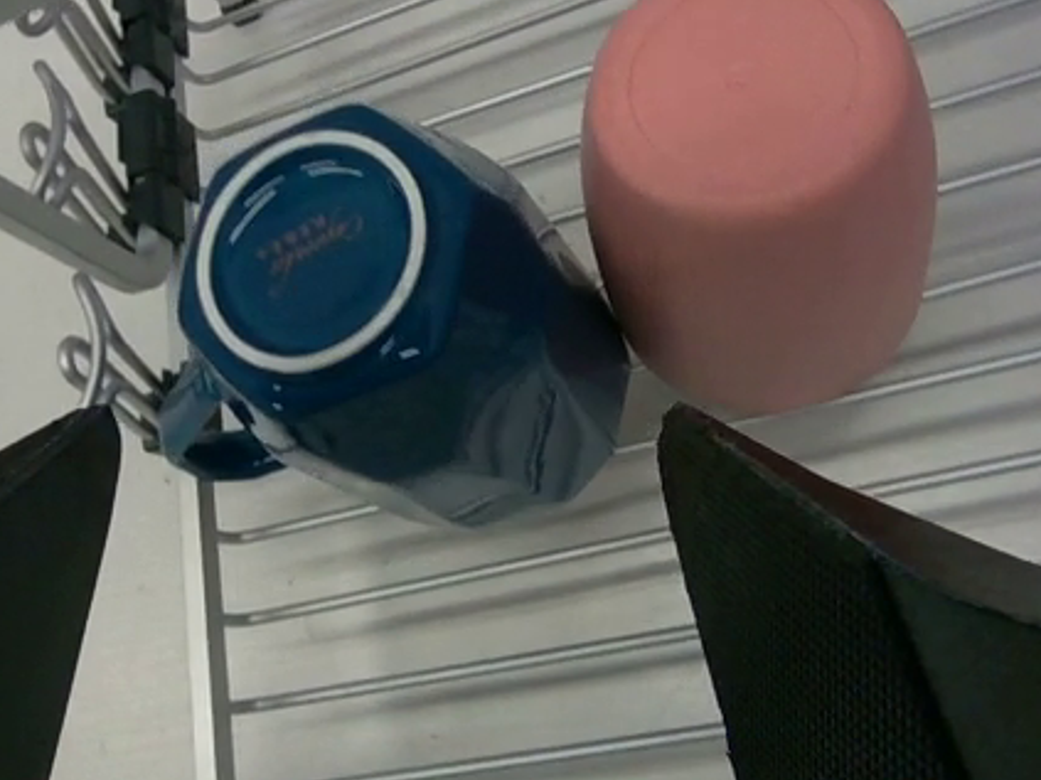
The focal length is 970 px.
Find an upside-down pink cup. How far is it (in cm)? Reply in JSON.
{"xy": [764, 175], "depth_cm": 15.8}
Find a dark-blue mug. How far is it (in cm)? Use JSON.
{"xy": [385, 313], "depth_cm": 16.6}
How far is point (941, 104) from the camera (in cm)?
29.4
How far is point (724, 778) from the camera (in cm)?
26.0
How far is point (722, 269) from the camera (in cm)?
17.2
